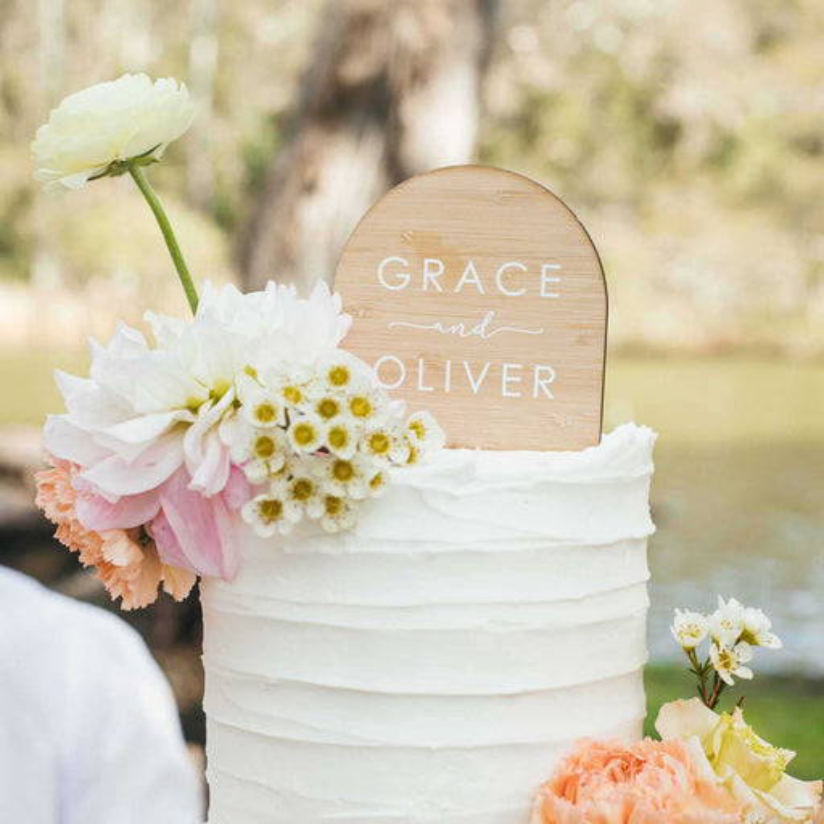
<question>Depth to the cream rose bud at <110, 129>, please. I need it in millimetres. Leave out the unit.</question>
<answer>664</answer>
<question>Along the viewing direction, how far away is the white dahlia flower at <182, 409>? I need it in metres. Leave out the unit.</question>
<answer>0.638</answer>
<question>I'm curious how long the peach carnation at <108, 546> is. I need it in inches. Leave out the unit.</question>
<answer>2.5</answer>
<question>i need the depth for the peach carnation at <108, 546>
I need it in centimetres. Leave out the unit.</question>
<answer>65.4</answer>
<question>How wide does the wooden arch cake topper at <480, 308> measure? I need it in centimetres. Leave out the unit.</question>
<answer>8.9</answer>
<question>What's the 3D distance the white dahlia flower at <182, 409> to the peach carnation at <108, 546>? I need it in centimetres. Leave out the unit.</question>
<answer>5.5</answer>
